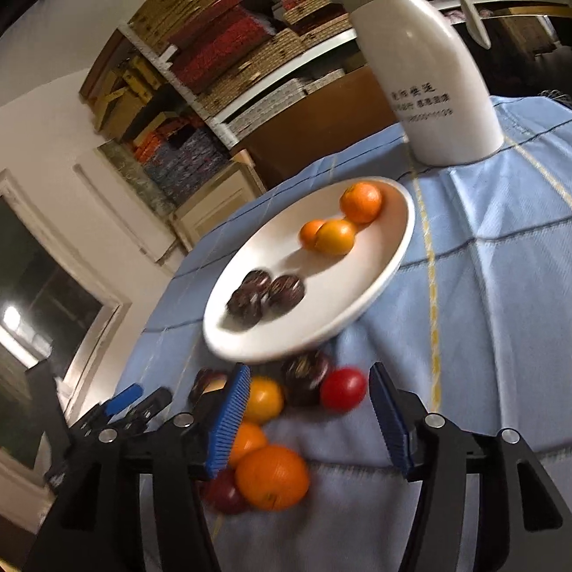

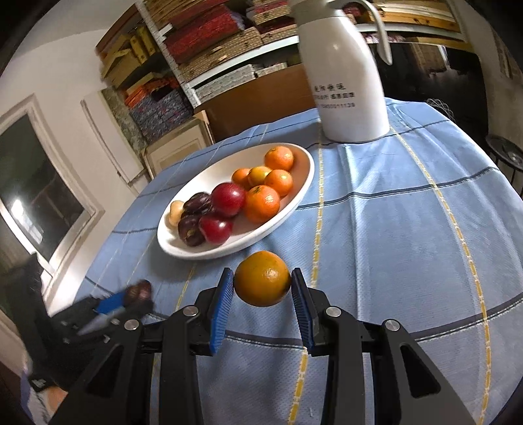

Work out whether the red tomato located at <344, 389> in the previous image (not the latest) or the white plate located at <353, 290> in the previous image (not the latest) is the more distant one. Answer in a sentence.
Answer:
Out of the red tomato located at <344, 389> in the previous image (not the latest) and the white plate located at <353, 290> in the previous image (not the latest), the one further from the camera is the white plate.
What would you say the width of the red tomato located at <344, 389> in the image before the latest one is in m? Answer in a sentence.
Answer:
The red tomato located at <344, 389> in the image before the latest one has a width of 0.027 meters.
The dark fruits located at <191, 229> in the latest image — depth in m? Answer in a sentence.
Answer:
The photo places the dark fruits located at <191, 229> in the latest image at a depth of 0.247 meters.
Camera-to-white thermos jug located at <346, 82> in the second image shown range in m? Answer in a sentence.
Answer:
The distance between the lens and the white thermos jug located at <346, 82> in the second image shown is 0.241 meters.
